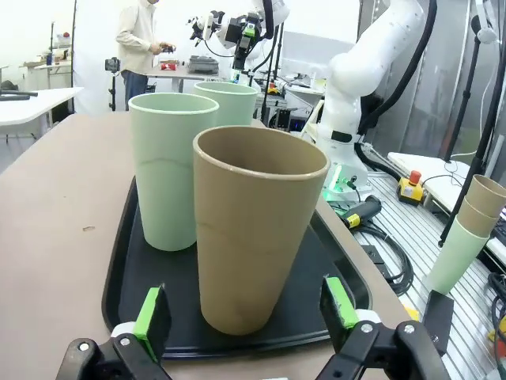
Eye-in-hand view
[request] What's the tan-brown cup at 261,176's width?
[A] 0.07 metres
[B] 0.10 metres
[reply] A
[request] Need the farther of the tan cup at 480,225 and the tan-brown cup at 261,176 from the camera.
[A] the tan cup
[B] the tan-brown cup
[reply] A
[request] Depth estimate for the black tray at 139,267, please.
[A] 0.80 metres
[B] 0.47 metres
[C] 0.28 metres
[reply] C
